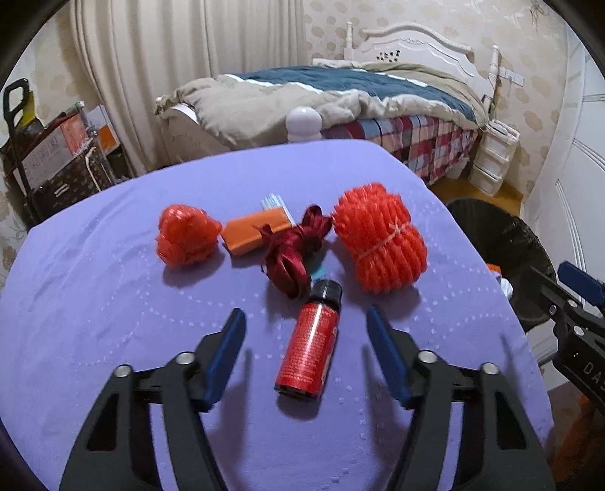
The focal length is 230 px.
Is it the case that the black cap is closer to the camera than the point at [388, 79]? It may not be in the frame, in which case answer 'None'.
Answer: Yes.
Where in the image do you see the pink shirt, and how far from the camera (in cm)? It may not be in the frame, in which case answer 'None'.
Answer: None
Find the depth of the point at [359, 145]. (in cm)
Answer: 31.5
